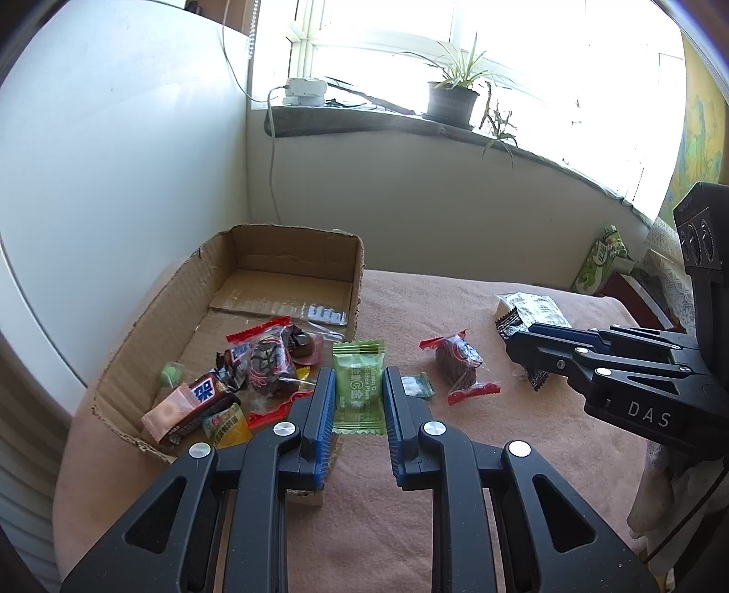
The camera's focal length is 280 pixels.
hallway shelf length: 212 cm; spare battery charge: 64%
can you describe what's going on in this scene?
a dark gripper is holding a small green packet above a surface covered with a pinkish cloth. an open cardboard box with wrapped snacks sits to the left, and a few more packets lie on the cloth to the right. behind it all is a pale wall with a bright window and a potted plant on the sill.
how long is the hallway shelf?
the hallway shelf is 212 cm long.
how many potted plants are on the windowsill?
just one
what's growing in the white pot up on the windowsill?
the pot is actually black, and it holds a plant with long, thin green leaves.
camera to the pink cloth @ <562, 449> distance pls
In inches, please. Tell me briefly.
Depth: 7.2 inches.
